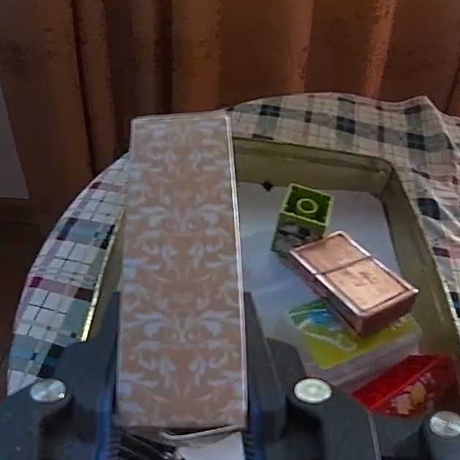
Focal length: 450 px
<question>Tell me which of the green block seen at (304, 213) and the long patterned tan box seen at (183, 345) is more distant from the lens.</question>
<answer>The green block</answer>
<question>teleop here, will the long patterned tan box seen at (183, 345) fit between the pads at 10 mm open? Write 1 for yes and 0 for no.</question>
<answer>0</answer>
